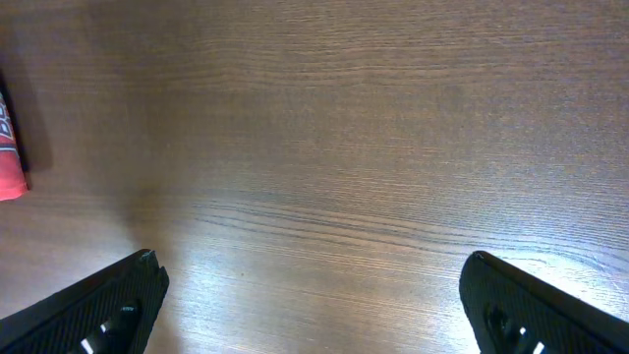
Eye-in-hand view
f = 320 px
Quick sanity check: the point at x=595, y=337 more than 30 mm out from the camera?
Yes

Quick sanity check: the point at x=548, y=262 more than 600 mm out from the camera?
No

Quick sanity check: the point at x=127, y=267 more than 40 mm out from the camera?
Yes

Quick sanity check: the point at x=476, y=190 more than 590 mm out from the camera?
No

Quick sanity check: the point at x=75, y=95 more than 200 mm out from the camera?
Yes

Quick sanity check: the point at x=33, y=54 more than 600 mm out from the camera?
No

